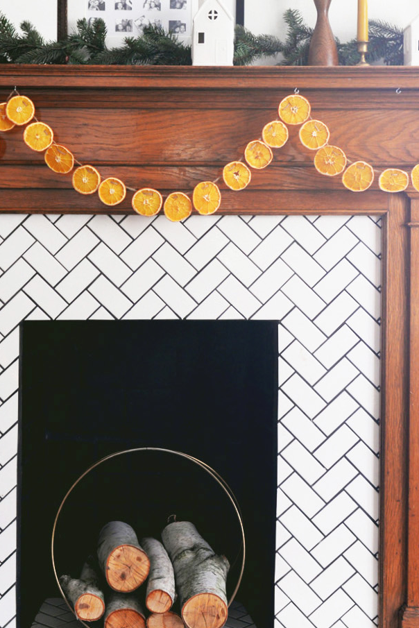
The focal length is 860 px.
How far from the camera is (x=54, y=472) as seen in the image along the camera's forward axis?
252cm

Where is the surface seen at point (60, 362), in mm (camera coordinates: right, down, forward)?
(-430, 139, 2472)

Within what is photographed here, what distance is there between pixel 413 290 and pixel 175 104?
2.44ft

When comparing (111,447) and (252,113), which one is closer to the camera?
(252,113)

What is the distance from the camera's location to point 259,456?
243 centimetres

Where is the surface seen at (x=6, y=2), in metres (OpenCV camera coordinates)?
(-0.51, -0.79, 2.08)

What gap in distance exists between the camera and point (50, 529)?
2627 millimetres

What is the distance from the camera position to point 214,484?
260 centimetres

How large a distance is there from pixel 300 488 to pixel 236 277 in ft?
1.82

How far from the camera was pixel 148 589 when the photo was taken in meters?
2.22

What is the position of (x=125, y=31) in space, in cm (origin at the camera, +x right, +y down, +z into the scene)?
(-21, -72, 213)

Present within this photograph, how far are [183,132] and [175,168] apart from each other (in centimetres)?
9

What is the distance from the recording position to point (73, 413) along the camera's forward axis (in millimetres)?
2489

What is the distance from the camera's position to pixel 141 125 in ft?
6.75

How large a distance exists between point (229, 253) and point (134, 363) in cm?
53

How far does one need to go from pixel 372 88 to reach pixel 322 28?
19 centimetres

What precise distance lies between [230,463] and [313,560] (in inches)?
16.1

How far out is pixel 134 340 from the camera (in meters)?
2.48

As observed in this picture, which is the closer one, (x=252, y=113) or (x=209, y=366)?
(x=252, y=113)

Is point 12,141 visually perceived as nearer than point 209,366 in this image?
Yes

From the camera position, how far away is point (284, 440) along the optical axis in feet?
7.31
